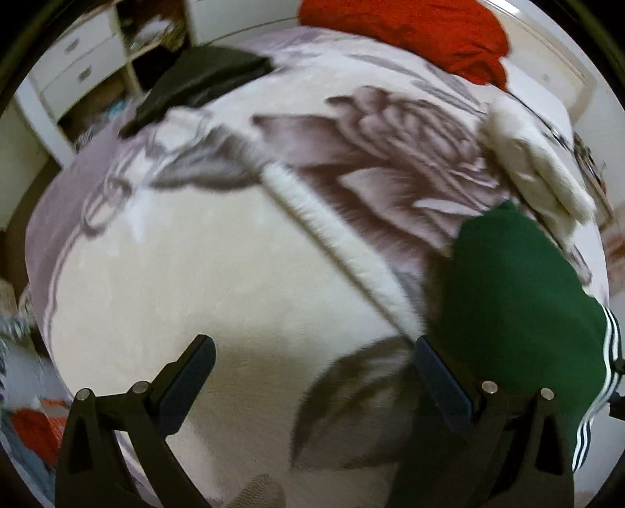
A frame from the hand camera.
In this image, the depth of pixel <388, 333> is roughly 193 mm.
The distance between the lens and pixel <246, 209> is 224 mm.
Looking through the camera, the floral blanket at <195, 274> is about 197 mm away.
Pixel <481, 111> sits 414 mm from the camera.
